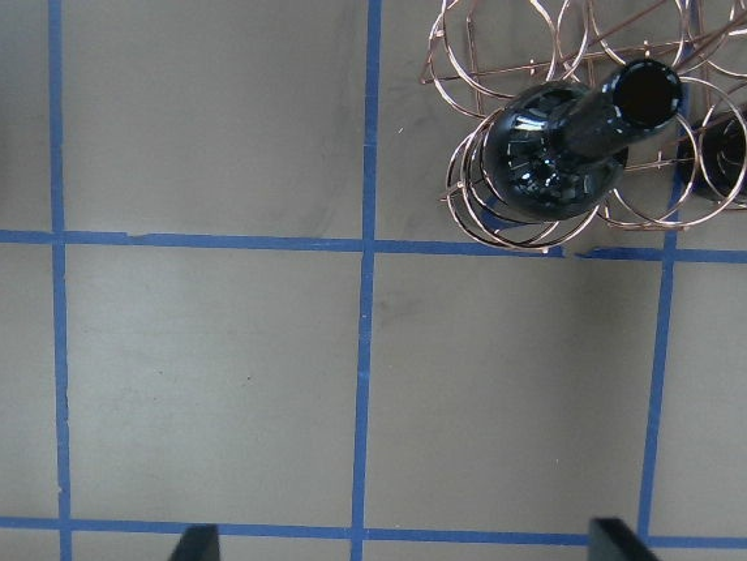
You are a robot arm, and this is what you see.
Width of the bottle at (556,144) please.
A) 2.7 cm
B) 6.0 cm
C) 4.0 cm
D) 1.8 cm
B
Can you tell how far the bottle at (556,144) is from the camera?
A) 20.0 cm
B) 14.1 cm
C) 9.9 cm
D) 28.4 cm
D
